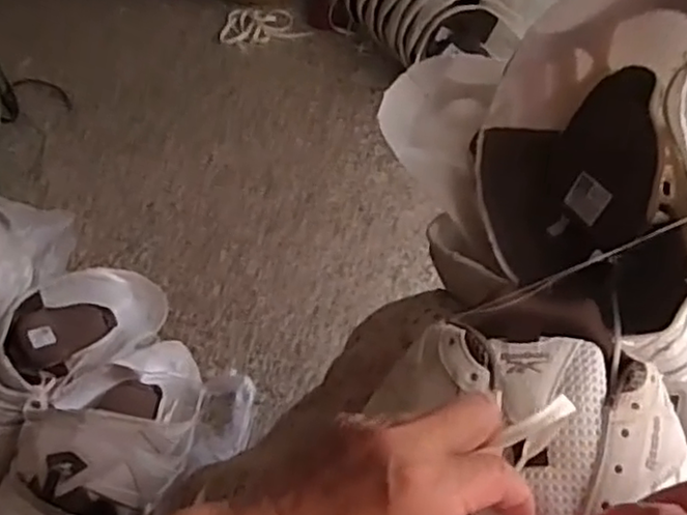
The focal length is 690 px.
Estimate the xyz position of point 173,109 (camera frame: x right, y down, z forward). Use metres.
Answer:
(-0.291, -0.254, 1.182)

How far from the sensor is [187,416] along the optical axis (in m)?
0.813

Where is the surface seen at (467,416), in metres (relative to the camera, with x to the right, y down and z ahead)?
(0.051, 0.065, 0.285)

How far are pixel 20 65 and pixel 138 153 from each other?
1.063 ft

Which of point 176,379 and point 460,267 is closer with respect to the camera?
point 460,267

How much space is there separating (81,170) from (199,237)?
0.245 meters

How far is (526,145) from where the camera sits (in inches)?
17.06

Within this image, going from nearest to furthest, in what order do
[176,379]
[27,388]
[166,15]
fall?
1. [27,388]
2. [176,379]
3. [166,15]

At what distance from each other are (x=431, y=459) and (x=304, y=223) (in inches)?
31.05

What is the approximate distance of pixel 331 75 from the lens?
122.5 cm

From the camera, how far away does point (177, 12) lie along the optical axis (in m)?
1.348

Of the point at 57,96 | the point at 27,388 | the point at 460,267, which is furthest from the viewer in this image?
the point at 57,96

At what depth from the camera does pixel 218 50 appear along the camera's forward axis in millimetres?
1277

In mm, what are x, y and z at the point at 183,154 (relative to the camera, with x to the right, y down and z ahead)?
(-258, -165, 1115)

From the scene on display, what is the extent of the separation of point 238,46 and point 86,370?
0.718m

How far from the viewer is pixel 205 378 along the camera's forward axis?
0.890m

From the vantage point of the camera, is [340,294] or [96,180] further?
[96,180]

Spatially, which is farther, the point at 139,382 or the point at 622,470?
the point at 139,382

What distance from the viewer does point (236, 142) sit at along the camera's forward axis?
3.697ft

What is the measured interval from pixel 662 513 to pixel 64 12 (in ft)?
4.604

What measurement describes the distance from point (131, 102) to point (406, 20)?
1.620ft

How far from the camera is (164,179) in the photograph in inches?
42.84

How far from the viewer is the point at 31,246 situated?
88.3 centimetres
